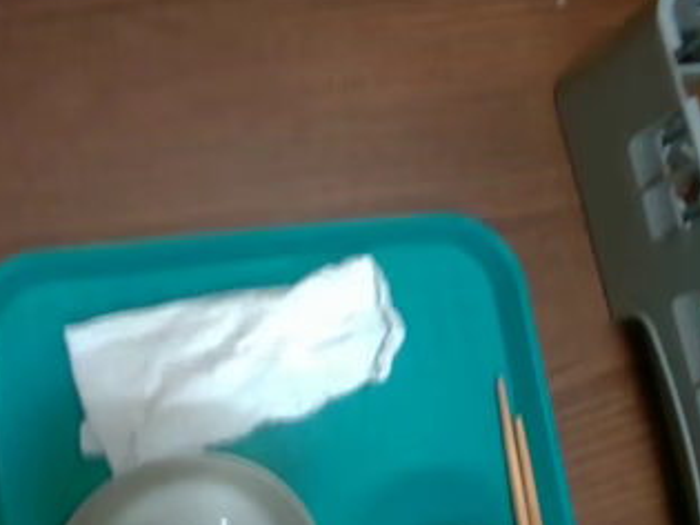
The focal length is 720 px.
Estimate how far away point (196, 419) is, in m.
0.36
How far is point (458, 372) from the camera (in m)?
0.42
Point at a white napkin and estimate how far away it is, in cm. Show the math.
Position in the image: (201, 368)
Endpoints: (80, 401), (402, 321)
Size in pixels = √((402 - 80)² + (401 - 321)²) = 332 px
Physical size ≈ 16.6 cm
Depth = focal length · physical size / size in pixels = 720 · 16.6 / 332 = 36.0 cm
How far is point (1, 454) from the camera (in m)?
0.34
